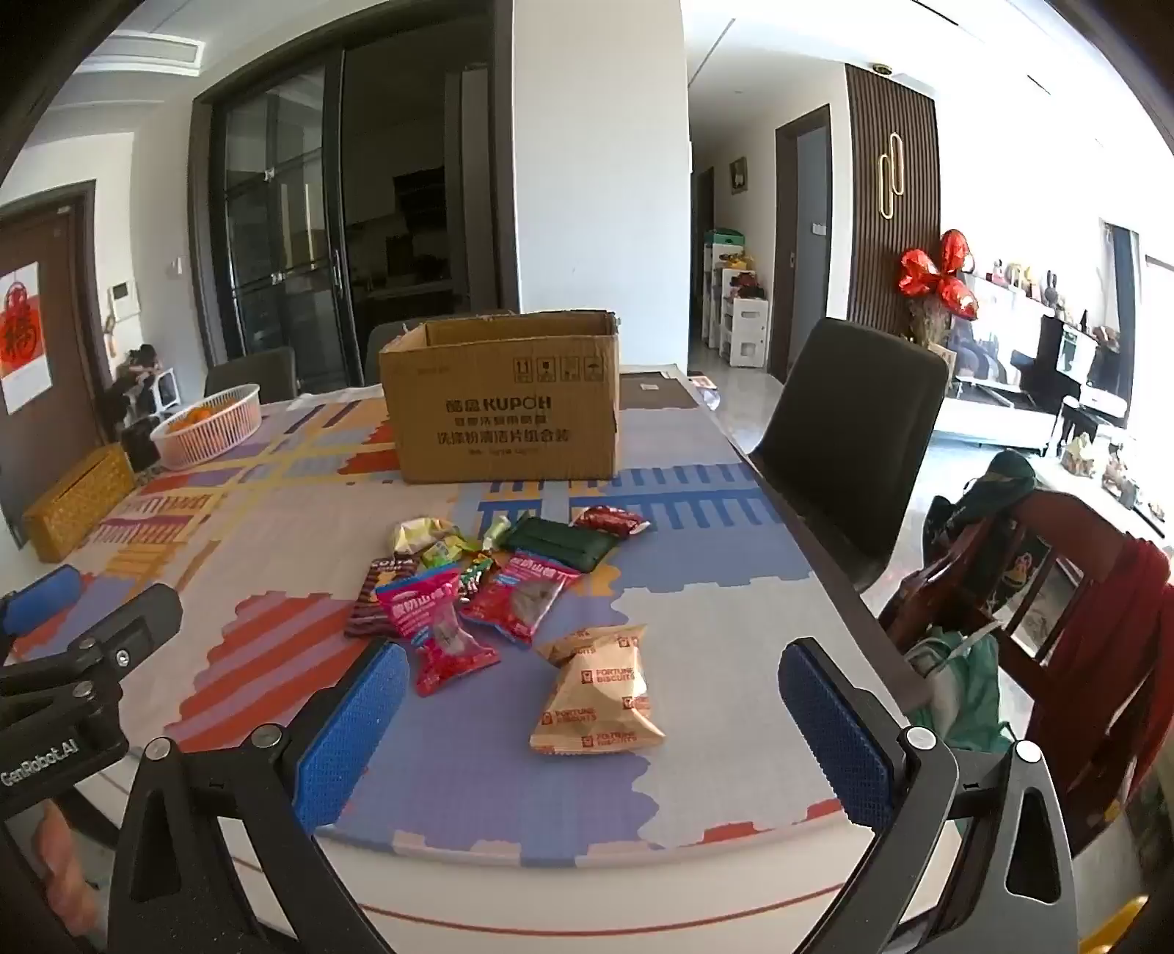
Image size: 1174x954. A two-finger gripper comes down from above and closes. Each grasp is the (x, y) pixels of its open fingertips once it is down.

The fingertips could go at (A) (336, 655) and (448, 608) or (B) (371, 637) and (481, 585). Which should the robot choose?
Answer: B

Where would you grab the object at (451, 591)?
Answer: [[376, 640], [482, 591]]

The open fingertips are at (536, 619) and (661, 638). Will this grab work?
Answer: No

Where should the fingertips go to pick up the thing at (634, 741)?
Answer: [[533, 691], [667, 688]]

